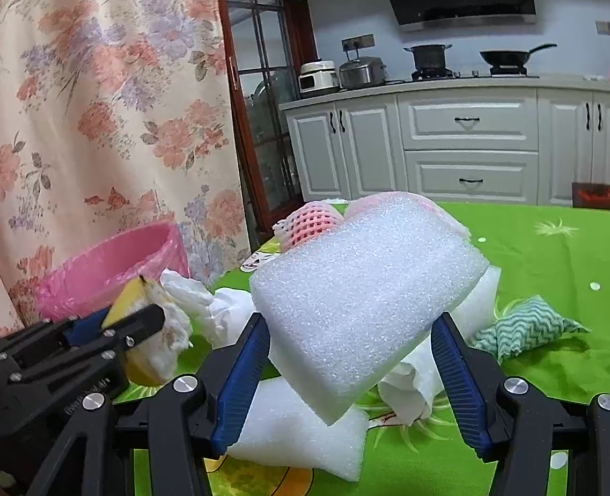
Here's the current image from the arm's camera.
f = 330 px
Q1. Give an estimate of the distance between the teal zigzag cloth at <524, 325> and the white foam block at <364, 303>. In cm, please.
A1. 16 cm

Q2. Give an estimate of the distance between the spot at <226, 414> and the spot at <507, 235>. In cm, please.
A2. 40 cm

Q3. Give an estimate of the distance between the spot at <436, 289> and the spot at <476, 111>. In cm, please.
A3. 162 cm

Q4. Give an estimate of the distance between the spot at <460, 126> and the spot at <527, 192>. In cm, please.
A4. 49 cm

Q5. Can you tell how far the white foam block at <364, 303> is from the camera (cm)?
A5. 11 cm

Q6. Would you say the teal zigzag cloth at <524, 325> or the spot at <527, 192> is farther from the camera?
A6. the spot at <527, 192>

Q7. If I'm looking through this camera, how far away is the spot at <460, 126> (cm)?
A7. 145 cm

